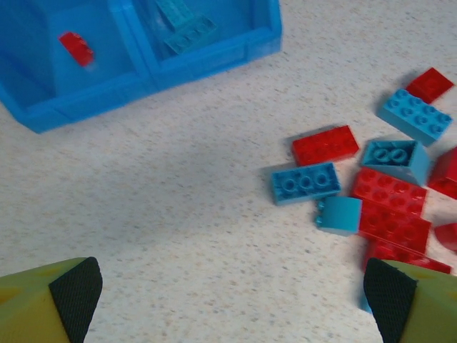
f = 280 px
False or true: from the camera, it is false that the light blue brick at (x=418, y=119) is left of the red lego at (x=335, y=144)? True
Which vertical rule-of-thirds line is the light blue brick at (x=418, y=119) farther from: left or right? Left
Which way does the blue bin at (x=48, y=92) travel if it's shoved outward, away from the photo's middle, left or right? Left
